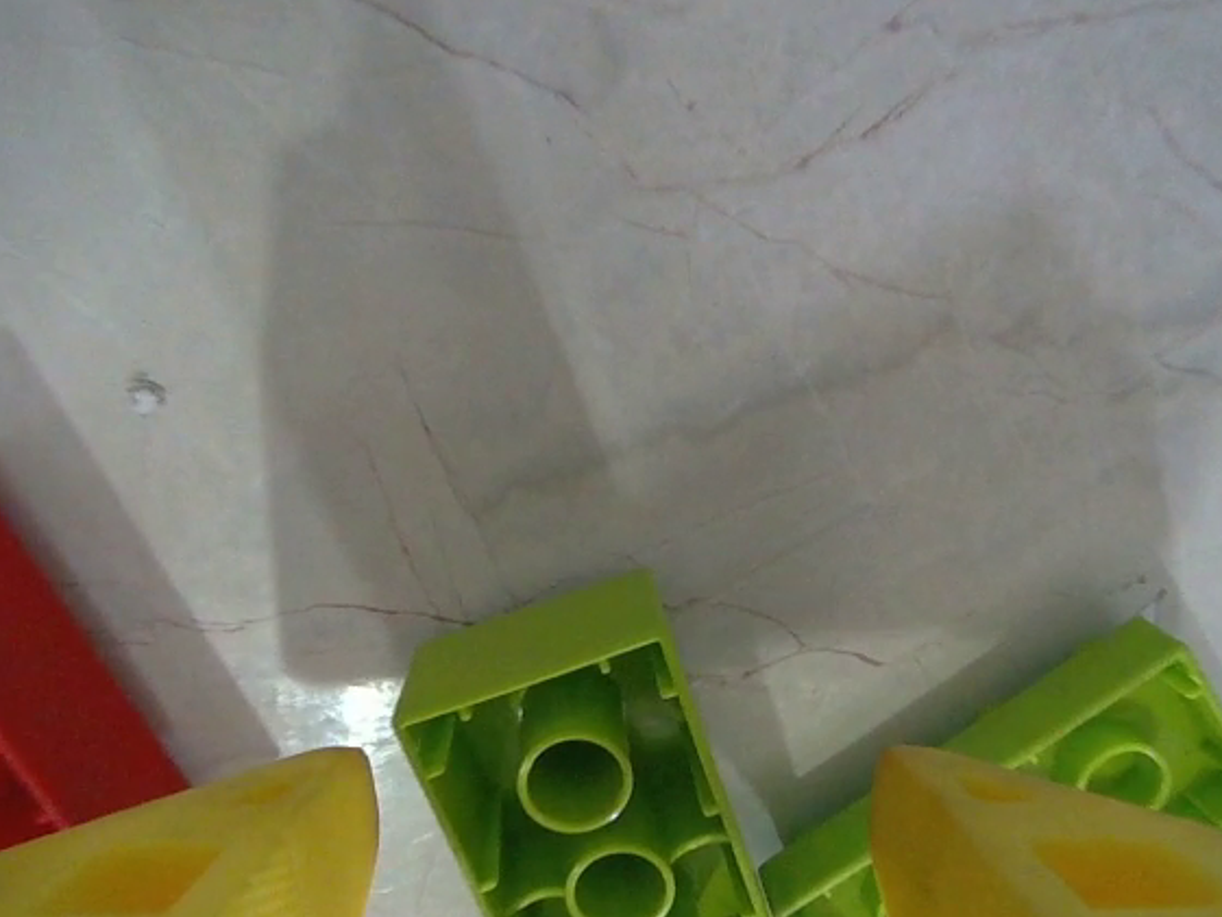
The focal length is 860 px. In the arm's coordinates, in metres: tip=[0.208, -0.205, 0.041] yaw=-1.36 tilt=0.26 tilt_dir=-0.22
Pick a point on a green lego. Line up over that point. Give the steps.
Green lego: pixel (587, 783)
Where the gripper would land: (616, 766)
Offset right in the picture ≈ -0.003 m
Offset up in the picture ≈ -0.004 m
Picture right, in the arm's axes = (cos(yaw), sin(yaw)) = (cos(-1.36), sin(-1.36)) = (0.209, -0.978)
Picture up, in the arm's axes = (-sin(yaw), cos(yaw)) = (0.978, 0.209)
Move = offset right × picture right + offset up × picture up = -0.003 × (0.209, -0.978) + (-0.004) × (0.978, 0.209) = (-0.005, 0.002) m
Target = tip + move = (0.208, -0.205) + (-0.005, 0.002) = (0.203, -0.203) m
Length of the move = √((-0.005)² + 0.002²) = 0.005 m
Lined up already (within 0.02 m)? 0.005 < 0.02, so yes
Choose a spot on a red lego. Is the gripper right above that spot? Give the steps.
Red lego: pixel (5, 687)
Where the gripper would land: (616, 766)
Offset right in the picture ≈ -0.067 m
Offset up in the picture ≈ 0.011 m
Picture right, in the arm's axes = (cos(yaw), sin(yaw)) = (cos(-1.36), sin(-1.36)) = (0.209, -0.978)
Picture up, in the arm's axes = (-sin(yaw), cos(yaw)) = (0.978, 0.209)
Move = offset right × picture right + offset up × picture up = -0.067 × (0.209, -0.978) + 0.011 × (0.978, 0.209) = (-0.003, 0.068) m
Target = tip + move = (0.208, -0.205) + (-0.003, 0.068) = (0.205, -0.137) m
Length of the move = √((-0.003)² + 0.068²) = 0.068 m
Lined up (within 0.02 m)? 0.068 ≥ 0.02, so no
